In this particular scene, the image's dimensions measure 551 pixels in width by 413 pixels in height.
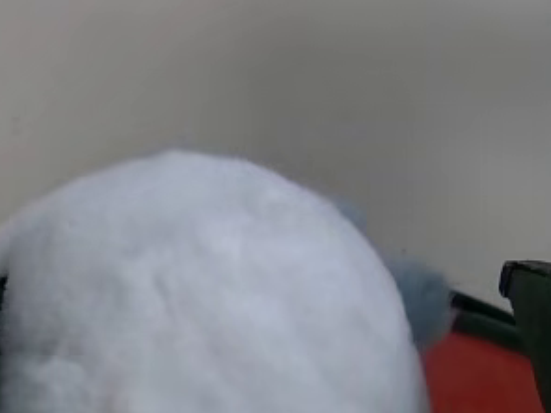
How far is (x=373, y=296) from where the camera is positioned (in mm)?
90

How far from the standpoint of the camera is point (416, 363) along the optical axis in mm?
90

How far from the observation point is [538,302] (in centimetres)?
10.3

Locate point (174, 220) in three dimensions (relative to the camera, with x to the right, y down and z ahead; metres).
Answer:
(-0.012, 0.002, 0.088)

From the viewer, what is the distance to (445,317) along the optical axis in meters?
0.117

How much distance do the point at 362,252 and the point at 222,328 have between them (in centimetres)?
2.5

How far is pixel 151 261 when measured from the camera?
0.271 ft

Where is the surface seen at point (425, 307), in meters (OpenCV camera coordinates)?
(0.022, 0.015, 0.111)

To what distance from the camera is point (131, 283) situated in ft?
0.266

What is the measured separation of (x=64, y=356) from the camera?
7.8cm

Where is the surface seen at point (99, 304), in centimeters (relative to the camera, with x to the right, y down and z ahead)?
(-2.0, 1.1, 8.0)

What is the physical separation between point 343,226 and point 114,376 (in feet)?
0.126

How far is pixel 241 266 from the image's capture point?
0.275 feet

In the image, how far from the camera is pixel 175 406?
72 mm
